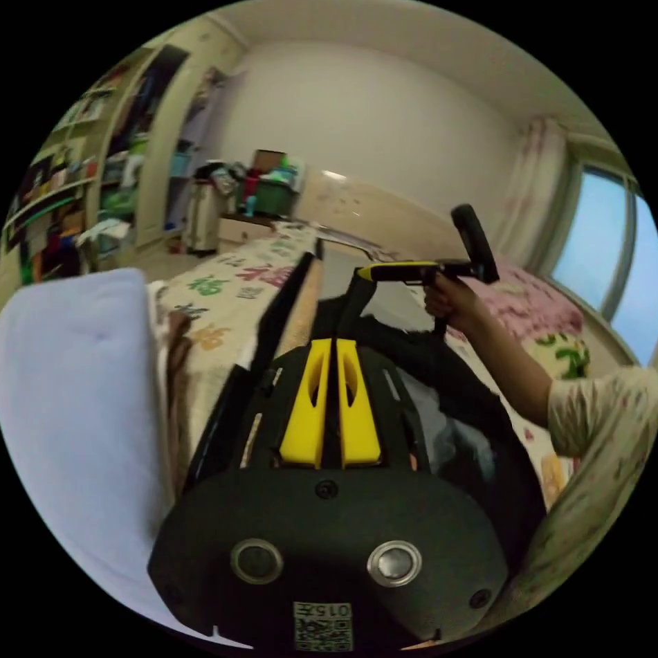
The point at (187, 387) or the point at (220, 351): which one is farther away from the camera? point at (220, 351)
The point at (173, 323) and the point at (247, 367): distance (cm)? No need to be exact. Number only. 14
Report the depth value at the point at (430, 183). (Unit: cm) No need to be exact. Number only. 163
How much distance separates the camera from the point at (184, 465) (cm)? No need to be exact. Number only. 15
camera to the point at (173, 323) distance pls
(Unit: cm) No need to be exact. Number only. 19
delta depth the point at (247, 367) vs the point at (376, 386) (cm)? No need to be exact. Number only. 21
Estimate, in the real 3D scene, the distance from the point at (376, 386) to the point at (430, 183). (Unit: cm) No need to be exact. Number only. 252
Any idea how far the point at (184, 465) is from the point at (220, 351) (cm)? No need to be exact. Number only. 19
